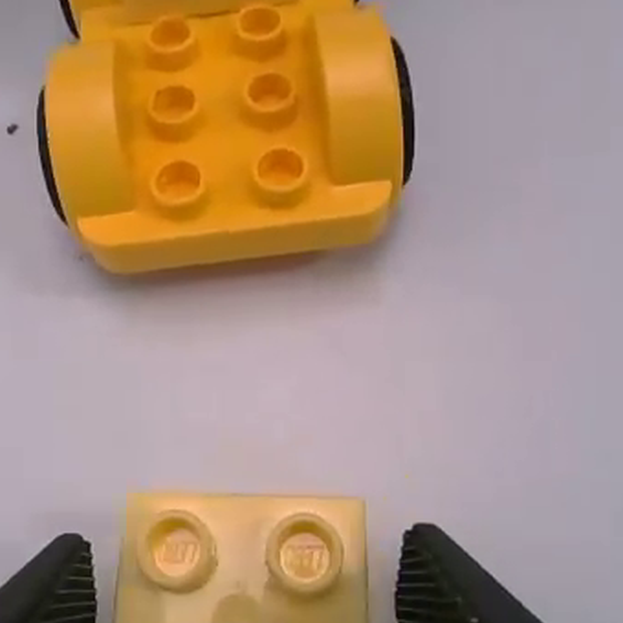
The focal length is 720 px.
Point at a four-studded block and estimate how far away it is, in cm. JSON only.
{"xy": [240, 614], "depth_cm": 8.5}
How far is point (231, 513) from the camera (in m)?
0.091
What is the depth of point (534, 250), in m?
0.127
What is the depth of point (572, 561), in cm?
10.4
